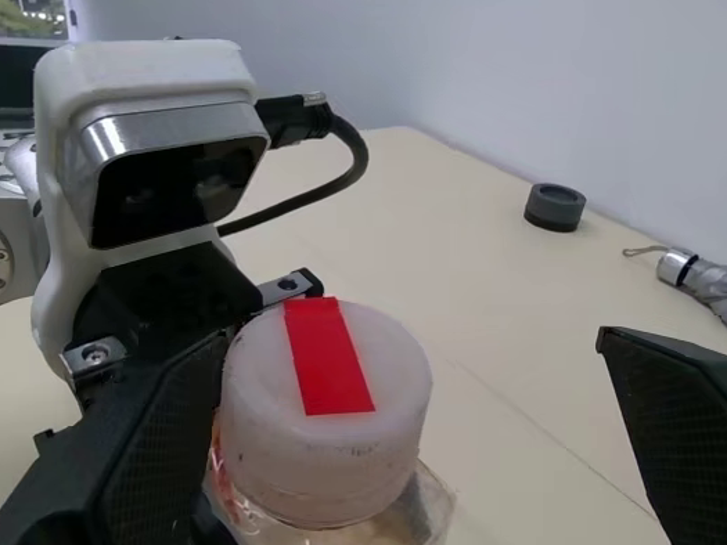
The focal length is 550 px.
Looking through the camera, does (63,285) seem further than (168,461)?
Yes

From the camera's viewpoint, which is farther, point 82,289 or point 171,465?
point 82,289

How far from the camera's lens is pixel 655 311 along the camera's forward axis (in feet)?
1.66

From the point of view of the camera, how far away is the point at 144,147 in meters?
0.11

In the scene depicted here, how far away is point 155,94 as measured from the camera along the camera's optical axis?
0.12 metres

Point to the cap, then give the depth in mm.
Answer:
(324, 412), 95 mm

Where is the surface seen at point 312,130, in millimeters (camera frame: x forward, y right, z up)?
(174, -16, 45)

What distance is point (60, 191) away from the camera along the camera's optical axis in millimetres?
136

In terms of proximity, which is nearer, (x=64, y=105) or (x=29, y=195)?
(x=64, y=105)

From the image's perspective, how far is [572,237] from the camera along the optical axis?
635mm

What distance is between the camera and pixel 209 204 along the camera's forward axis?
151 millimetres

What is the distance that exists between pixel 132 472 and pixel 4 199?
16.8 centimetres

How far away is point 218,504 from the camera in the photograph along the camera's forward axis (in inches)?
4.35

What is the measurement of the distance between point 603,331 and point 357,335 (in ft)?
0.15

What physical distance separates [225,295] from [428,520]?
85mm

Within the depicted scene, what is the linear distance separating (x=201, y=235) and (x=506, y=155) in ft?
2.31

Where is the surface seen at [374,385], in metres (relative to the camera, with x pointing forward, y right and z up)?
(0.102, 0.002, -0.021)

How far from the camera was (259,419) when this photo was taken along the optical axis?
9.4 centimetres
